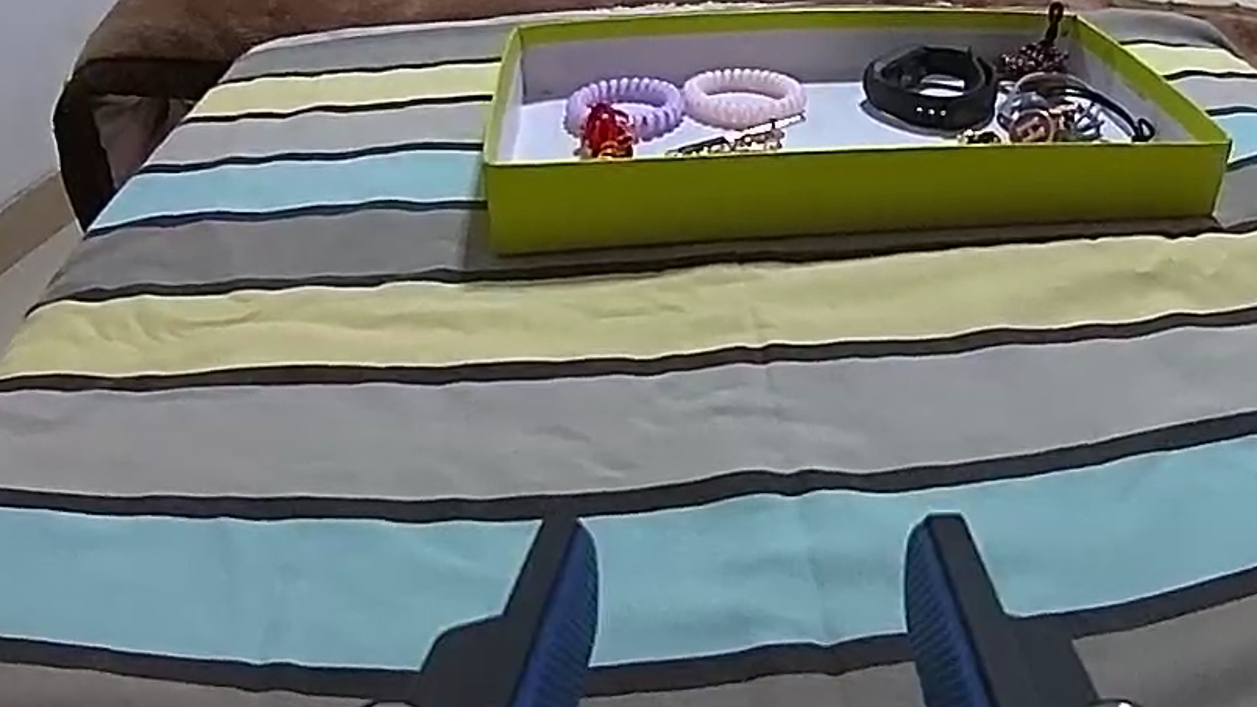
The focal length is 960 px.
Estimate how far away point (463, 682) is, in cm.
8.4
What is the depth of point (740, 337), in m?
0.280
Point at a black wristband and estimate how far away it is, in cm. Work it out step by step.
Location: (894, 78)
Edge pixels: (863, 75), (995, 97)
Apparent size = √((995 - 863)² + (97 - 75)²) = 134 px
True size ≈ 5.8 cm
Distance = focal length · true size / apparent size = 960 · 5.8 / 134 = 41.6 cm
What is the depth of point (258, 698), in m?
0.171
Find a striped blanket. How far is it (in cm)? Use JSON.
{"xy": [278, 437], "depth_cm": 23.8}
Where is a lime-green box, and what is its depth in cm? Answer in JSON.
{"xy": [546, 198], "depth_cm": 30.7}
